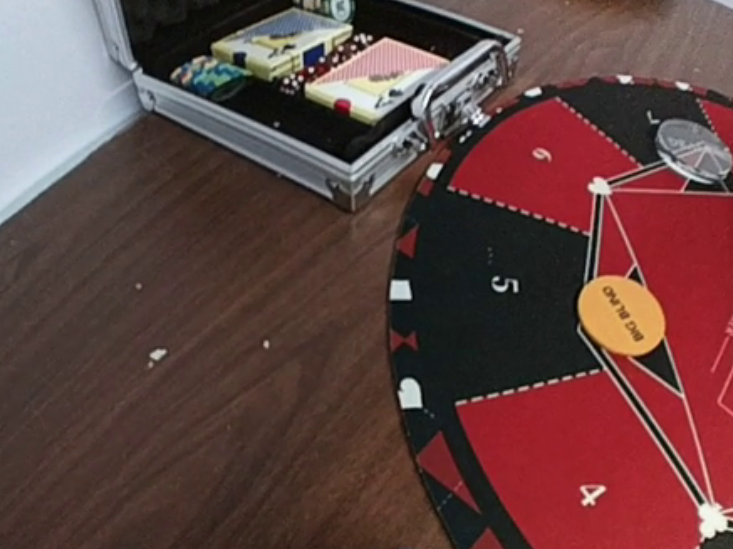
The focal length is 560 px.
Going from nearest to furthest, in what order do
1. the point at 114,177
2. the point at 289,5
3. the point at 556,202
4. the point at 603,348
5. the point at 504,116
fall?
the point at 603,348 → the point at 556,202 → the point at 114,177 → the point at 504,116 → the point at 289,5

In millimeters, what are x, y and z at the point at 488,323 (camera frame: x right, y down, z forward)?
(60, 23, 272)

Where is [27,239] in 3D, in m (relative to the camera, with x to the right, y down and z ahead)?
(-0.217, -0.027, 0.318)

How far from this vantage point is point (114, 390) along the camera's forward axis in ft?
0.824

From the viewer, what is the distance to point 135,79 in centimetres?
37.7

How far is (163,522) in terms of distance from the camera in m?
0.211

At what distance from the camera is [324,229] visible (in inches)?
12.39

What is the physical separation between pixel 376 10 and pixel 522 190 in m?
0.224

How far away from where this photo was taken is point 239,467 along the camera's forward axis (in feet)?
0.749

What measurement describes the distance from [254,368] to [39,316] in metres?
0.134

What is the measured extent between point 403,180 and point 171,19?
0.217 metres

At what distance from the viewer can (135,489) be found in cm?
22.0

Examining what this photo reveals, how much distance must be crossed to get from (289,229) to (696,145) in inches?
11.51

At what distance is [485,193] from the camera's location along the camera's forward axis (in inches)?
12.96

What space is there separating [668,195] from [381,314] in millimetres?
211

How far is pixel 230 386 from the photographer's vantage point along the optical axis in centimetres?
25.3

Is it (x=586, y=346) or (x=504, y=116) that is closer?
(x=586, y=346)

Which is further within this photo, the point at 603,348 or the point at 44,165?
the point at 44,165

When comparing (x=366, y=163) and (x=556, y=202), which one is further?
(x=556, y=202)

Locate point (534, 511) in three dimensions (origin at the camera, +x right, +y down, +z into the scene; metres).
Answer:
(0.071, 0.096, 0.212)

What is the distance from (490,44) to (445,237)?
0.468 feet

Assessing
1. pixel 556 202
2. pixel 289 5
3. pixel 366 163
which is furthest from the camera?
pixel 289 5

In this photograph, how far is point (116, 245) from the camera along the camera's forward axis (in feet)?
1.021
